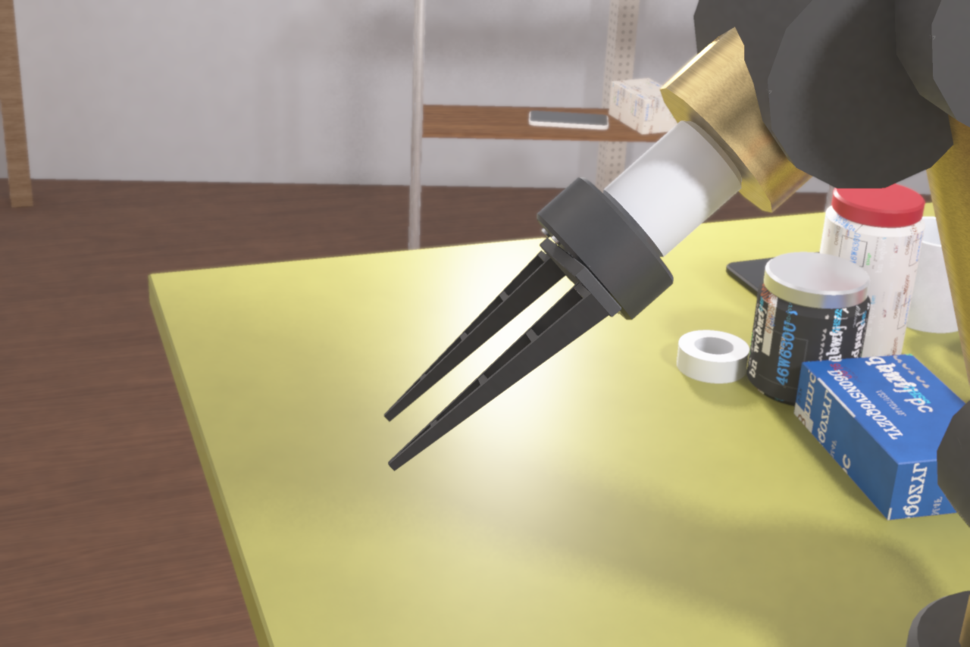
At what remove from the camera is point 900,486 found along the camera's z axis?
962 millimetres

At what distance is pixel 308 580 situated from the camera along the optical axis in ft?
2.901

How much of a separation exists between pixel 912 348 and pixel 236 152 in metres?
3.085

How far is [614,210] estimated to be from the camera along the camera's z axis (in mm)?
632

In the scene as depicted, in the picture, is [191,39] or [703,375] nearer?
[703,375]

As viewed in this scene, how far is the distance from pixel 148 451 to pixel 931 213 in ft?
5.647

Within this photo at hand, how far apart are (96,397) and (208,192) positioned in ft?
3.894

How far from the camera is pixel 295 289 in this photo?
1264mm

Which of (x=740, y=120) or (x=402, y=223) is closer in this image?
(x=740, y=120)

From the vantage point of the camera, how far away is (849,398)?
3.384 feet

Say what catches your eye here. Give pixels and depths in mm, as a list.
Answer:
- jar (805, 319): 1074 mm
- box (881, 427): 996 mm

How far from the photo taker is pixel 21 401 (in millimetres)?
2930

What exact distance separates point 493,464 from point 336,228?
112.70 inches

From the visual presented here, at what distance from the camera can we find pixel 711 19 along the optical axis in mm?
674

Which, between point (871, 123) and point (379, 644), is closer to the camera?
point (871, 123)

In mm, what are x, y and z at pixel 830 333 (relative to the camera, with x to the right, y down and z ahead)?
(255, 8, 1077)

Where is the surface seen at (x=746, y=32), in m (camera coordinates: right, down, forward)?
(0.113, -0.126, 0.632)

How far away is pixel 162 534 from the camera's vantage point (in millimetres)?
2531
